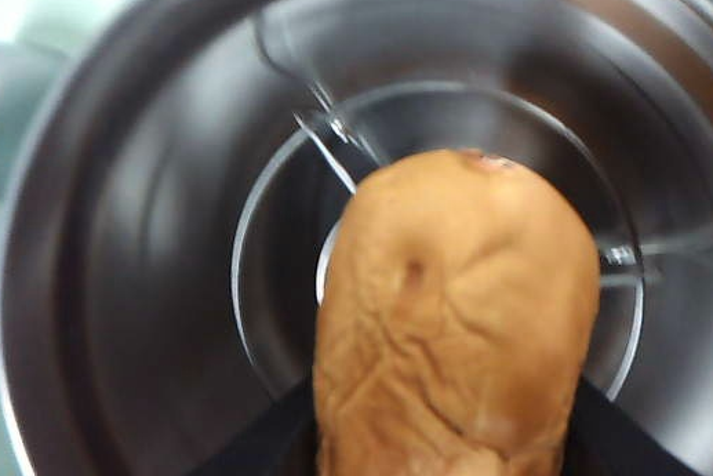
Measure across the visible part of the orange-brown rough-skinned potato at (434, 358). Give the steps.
True size ≈ 4.1 cm
Endpoints: (316, 353), (581, 365)
Apparent size = √((581 − 316)² + (365 − 353)²) = 265 px
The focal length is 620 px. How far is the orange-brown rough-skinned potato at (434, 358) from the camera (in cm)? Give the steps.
Distance from the camera = focal length × true size / apparent size = 620 × 4.1 / 265 = 9.6 cm
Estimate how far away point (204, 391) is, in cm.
15.6
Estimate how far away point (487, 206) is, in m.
0.093
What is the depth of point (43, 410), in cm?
12.8
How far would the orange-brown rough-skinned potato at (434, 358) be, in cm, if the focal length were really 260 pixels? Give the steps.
Distance from the camera = focal length × true size / apparent size = 260 × 4.1 / 265 = 4.0 cm
